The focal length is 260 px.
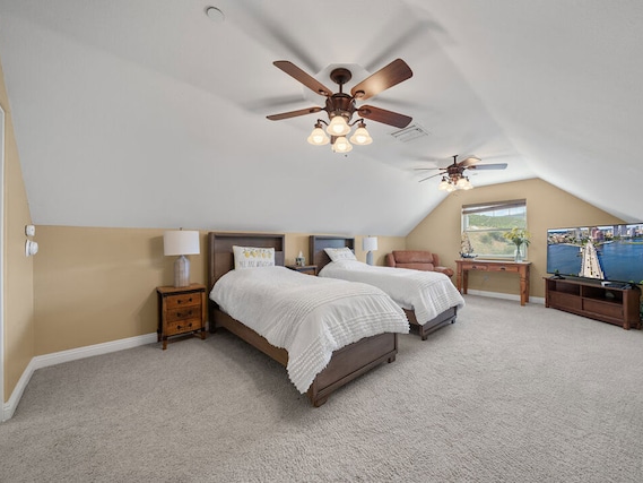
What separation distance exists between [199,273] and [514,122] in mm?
4052

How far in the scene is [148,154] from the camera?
2.69 meters

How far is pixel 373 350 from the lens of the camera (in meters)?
2.37

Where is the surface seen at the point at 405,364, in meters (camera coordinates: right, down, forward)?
(0.84, 1.22, 2.52)

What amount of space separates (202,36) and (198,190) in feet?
5.86

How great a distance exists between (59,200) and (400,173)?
442 centimetres

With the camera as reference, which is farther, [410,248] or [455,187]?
[410,248]

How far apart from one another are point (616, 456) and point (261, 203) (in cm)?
393

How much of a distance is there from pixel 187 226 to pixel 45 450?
94.6 inches

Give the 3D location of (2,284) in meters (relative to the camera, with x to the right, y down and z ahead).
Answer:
(-2.16, 0.30, 1.93)

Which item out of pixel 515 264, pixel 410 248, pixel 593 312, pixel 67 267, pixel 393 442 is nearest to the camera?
pixel 393 442

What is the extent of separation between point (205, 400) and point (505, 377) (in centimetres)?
252

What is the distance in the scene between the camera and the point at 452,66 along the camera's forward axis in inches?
72.6

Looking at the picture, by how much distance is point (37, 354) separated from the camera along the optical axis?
2.71 metres

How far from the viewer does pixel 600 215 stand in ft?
13.4

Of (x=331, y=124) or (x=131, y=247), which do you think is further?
(x=131, y=247)

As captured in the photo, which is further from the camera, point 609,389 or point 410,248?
point 410,248

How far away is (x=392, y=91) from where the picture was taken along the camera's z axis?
2.22 metres

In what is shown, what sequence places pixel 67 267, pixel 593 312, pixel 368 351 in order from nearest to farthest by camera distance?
pixel 368 351 → pixel 67 267 → pixel 593 312

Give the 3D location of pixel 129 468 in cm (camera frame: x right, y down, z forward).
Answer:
(-101, 121, 146)

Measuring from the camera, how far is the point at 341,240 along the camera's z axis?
5.46m

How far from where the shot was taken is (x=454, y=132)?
9.79ft

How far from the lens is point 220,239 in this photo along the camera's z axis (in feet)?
12.5
